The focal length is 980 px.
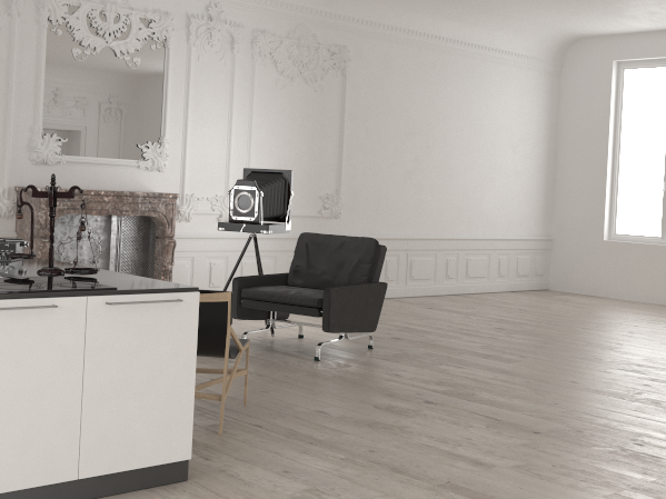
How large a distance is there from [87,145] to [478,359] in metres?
4.28

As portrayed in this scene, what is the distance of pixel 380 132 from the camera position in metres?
12.4

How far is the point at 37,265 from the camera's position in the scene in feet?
16.9

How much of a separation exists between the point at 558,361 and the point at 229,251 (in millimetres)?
3977

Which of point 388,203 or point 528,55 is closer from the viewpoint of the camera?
point 388,203

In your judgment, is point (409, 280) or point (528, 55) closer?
point (409, 280)

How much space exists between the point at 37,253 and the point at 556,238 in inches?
343

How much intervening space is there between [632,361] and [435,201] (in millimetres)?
4936

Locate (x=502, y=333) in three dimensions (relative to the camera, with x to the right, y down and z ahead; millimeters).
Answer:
(1692, 841, 9979)

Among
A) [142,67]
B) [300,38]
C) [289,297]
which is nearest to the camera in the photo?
[289,297]

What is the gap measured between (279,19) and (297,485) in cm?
749

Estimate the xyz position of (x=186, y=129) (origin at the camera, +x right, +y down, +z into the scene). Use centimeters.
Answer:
(-155, -127, 1029)

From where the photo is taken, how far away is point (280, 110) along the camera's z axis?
11.2 meters

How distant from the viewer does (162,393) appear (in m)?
4.39

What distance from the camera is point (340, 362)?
7812 mm

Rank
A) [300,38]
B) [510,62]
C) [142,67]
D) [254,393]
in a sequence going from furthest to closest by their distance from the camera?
1. [510,62]
2. [300,38]
3. [142,67]
4. [254,393]

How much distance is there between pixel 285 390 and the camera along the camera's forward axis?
6641 mm

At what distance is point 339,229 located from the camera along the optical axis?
39.4ft

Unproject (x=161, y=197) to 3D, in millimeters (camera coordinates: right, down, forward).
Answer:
(-1687, -516, 9621)

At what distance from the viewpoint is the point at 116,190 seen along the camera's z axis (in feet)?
31.4

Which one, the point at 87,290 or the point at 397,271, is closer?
the point at 87,290

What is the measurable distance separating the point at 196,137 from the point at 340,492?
21.4 ft

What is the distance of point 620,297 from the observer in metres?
14.3
